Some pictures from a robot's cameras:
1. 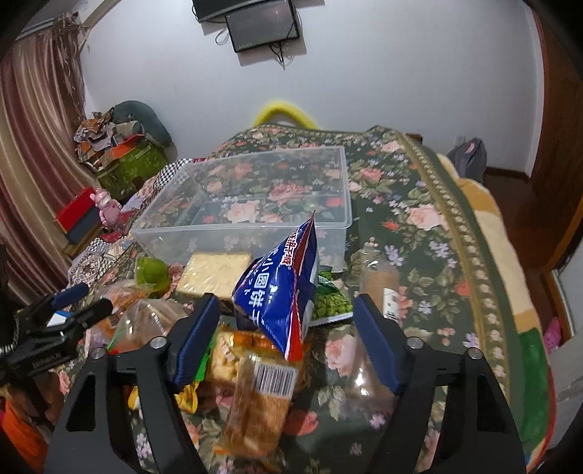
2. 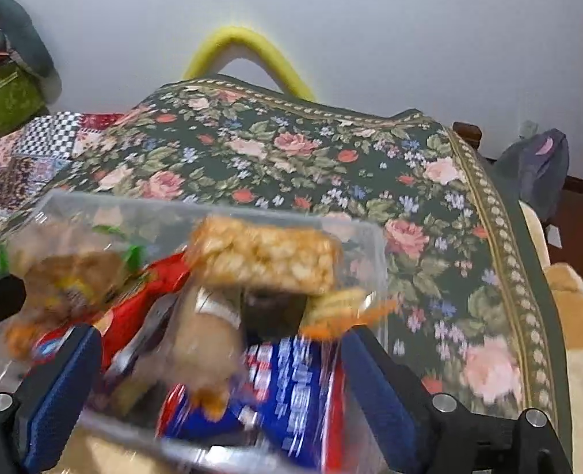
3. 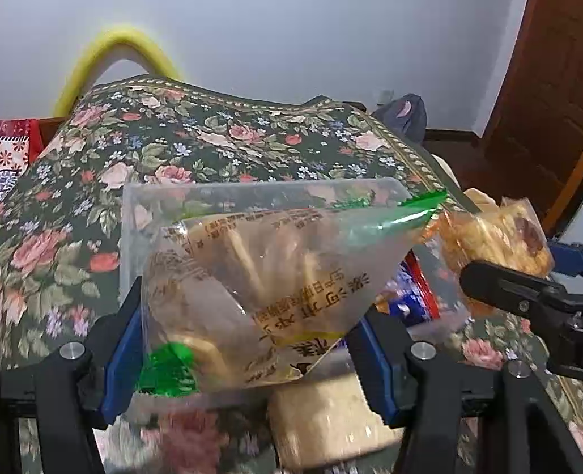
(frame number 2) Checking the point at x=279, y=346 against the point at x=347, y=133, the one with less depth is the point at x=279, y=346.
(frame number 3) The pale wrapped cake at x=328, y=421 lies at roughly 19.1 centimetres from the camera.
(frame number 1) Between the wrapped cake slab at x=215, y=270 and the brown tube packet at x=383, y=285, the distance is 15.6 centimetres.
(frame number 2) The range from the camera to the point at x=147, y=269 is 20.1 centimetres.
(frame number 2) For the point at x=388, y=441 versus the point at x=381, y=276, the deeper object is the point at x=381, y=276.
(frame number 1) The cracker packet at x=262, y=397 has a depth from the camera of 11.4 centimetres.
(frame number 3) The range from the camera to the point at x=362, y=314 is 9.1 centimetres.
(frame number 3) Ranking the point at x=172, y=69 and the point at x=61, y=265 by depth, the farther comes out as the point at x=172, y=69.
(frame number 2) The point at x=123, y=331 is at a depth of 16.1 centimetres.
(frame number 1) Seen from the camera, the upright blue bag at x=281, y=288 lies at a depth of 13.7 centimetres.
